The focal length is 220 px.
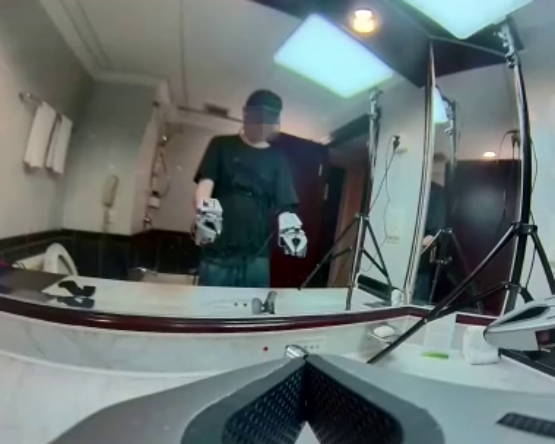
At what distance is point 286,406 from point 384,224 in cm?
112.8

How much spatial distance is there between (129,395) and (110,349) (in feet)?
0.31

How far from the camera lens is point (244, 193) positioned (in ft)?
3.56

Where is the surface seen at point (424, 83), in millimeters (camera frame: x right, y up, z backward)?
(768, 777, -960)

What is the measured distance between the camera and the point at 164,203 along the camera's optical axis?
2.06m

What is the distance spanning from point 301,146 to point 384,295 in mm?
1608

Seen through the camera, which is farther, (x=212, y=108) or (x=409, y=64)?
(x=212, y=108)

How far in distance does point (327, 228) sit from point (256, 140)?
4.711ft

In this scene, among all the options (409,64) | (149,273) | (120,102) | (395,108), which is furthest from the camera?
(149,273)

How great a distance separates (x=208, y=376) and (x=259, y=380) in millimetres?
419

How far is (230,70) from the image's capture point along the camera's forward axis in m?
1.57

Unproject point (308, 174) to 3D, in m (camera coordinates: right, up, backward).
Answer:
(0.304, 0.473, -2.155)

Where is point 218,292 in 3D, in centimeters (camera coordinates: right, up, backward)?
(-25.9, -30.1, -91.3)

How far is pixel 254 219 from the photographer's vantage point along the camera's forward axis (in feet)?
3.62

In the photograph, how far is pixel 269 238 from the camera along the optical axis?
1.15m

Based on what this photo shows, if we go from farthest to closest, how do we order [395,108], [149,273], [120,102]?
[149,273] → [120,102] → [395,108]

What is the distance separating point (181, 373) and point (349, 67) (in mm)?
1138

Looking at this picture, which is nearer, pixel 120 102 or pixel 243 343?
pixel 243 343

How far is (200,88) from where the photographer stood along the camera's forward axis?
1.75m

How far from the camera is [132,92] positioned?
1.48 metres

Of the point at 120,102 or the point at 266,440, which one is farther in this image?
the point at 120,102

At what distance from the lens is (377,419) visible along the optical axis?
5.1 centimetres

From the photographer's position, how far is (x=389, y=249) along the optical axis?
3.334 feet
